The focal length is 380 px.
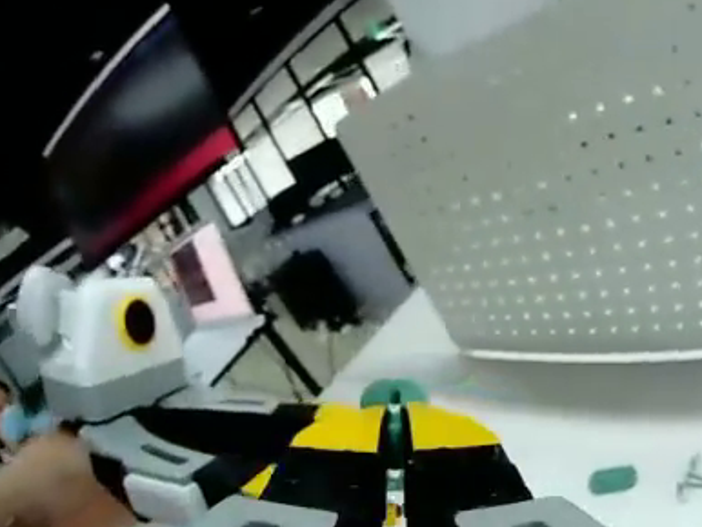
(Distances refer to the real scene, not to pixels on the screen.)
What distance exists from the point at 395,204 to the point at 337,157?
2755mm

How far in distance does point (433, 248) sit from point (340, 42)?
4.061m

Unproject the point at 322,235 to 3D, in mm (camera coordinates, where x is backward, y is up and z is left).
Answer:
(-2697, 195, 198)

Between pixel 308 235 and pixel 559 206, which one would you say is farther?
pixel 308 235

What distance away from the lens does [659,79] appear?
0.187 metres

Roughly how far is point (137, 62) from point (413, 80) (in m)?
0.595

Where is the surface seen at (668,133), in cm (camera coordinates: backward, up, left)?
(-20.4, 9.3, -23.6)

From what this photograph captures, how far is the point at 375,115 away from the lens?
15.44 inches

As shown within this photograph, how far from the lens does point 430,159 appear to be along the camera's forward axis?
0.379m

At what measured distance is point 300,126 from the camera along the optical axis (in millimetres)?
4747

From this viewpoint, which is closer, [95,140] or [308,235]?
[95,140]

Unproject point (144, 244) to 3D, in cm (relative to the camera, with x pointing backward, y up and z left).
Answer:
(-431.4, 17.9, 257.7)

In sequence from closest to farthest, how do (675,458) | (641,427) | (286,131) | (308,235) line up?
(675,458) < (641,427) < (308,235) < (286,131)

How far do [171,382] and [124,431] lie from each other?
0.049 meters

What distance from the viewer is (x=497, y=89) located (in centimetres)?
28.6

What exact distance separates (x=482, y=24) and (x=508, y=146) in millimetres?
2487

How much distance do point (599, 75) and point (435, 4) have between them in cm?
263.8

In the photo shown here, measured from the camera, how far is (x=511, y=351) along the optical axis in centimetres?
46.9

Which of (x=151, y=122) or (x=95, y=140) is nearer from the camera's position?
(x=151, y=122)

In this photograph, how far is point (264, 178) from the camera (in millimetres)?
5508

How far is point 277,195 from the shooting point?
3.014 meters

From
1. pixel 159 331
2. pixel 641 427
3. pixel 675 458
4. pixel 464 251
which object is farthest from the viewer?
pixel 464 251

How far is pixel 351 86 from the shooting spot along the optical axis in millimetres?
3961
